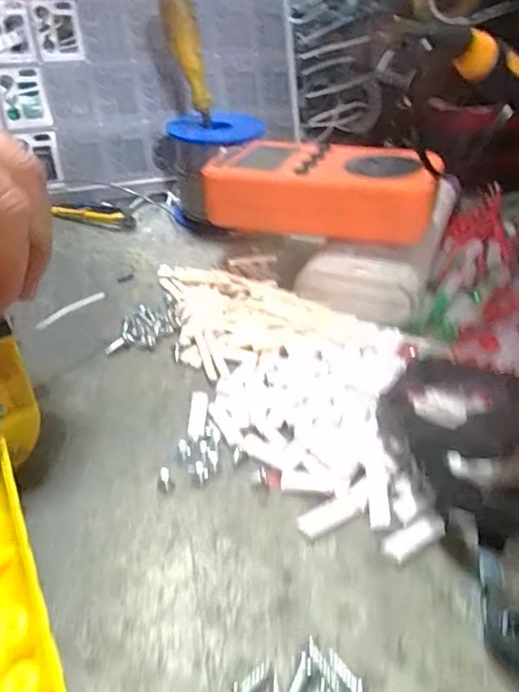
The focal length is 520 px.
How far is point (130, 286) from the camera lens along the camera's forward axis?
0.991 feet

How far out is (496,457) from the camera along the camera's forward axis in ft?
0.60

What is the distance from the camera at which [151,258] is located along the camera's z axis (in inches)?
12.96

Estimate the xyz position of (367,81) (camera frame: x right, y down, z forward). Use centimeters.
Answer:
(10.2, -25.2, 49.4)

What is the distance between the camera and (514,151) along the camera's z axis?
1.357 feet

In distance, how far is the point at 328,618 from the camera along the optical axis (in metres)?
0.15

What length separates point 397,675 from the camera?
5.49 inches

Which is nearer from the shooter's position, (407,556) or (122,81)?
(407,556)

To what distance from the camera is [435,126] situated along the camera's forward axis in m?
0.43

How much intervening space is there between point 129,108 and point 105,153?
37 millimetres

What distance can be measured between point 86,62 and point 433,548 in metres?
0.38

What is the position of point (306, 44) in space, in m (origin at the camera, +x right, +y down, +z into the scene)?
(0.045, -0.291, 0.501)

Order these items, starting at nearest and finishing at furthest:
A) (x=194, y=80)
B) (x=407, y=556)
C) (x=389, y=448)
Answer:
1. (x=407, y=556)
2. (x=389, y=448)
3. (x=194, y=80)

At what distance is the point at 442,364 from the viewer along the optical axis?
226 mm

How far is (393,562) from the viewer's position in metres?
0.16

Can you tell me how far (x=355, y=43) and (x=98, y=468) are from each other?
0.45 meters

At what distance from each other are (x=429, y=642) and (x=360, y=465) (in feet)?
0.20

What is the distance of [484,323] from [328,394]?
8.7 cm

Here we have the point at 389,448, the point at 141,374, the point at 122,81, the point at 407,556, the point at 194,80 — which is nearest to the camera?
the point at 407,556

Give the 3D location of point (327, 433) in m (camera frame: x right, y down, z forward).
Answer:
(0.026, 0.034, 0.202)

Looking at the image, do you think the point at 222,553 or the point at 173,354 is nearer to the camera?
the point at 222,553

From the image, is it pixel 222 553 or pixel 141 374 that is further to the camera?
pixel 141 374

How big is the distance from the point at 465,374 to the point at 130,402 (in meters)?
0.14
